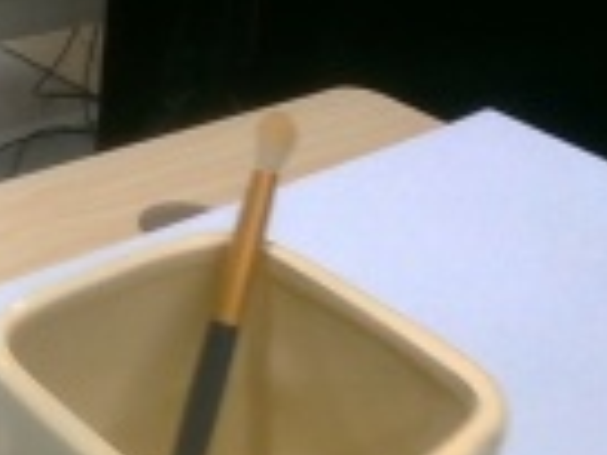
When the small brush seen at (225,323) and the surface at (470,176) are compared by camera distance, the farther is the surface at (470,176).
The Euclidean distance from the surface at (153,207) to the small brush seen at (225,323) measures twenty-eight centimetres.
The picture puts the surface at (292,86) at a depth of one hundred fifty centimetres.
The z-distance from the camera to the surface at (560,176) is fifty-seven centimetres.
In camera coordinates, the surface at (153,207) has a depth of forty-nine centimetres.
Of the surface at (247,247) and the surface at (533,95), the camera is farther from the surface at (533,95).
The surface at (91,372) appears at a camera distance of twenty-one centimetres.
